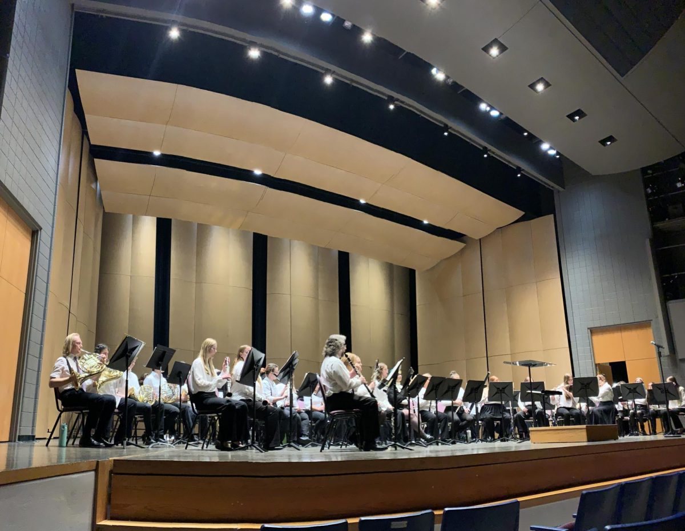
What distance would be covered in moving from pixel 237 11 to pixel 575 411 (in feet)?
28.9

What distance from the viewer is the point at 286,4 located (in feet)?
26.8

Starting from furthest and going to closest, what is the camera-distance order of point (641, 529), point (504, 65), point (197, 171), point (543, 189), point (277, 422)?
point (543, 189), point (197, 171), point (504, 65), point (277, 422), point (641, 529)

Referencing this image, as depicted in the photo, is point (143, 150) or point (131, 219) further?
point (131, 219)

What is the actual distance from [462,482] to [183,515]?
1.66m

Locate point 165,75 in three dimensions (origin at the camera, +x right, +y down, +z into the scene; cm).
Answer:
(-276, -297, 857)

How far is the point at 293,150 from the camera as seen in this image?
10555 millimetres

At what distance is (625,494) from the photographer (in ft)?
9.64

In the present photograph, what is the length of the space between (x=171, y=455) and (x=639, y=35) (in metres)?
9.82

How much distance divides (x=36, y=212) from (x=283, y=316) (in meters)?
7.92

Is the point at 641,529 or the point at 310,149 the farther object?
the point at 310,149

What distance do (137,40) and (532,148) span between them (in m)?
8.95

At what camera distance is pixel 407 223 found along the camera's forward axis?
14.6m

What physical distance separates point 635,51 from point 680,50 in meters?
0.86

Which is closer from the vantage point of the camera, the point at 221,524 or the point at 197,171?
the point at 221,524

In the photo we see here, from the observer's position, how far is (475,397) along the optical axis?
25.2 feet

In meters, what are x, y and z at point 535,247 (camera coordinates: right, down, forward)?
(5.02, -0.46, 14.30)

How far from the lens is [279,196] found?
12.1 metres

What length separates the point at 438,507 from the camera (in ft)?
10.4

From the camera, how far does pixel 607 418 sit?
32.7ft

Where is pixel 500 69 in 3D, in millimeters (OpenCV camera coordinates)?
(2690, -3337, 9359)

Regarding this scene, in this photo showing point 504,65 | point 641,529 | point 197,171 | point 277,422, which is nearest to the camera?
point 641,529

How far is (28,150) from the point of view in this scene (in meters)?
6.37
